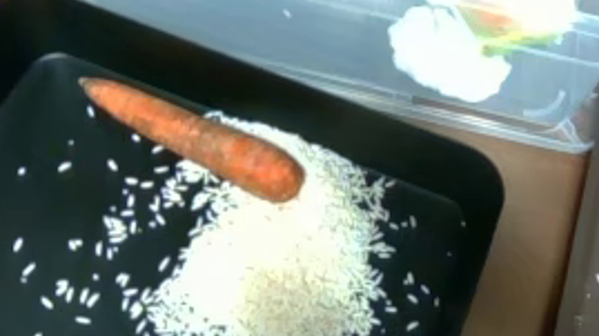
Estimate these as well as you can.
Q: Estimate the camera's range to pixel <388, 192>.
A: 38.1 centimetres.
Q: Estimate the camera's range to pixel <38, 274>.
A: 35.8 centimetres.
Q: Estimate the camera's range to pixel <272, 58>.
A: 41.3 centimetres.
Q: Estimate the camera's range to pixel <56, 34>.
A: 40.8 centimetres.
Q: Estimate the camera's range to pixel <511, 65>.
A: 35.5 centimetres.
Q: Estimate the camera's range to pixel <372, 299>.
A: 35.1 centimetres.
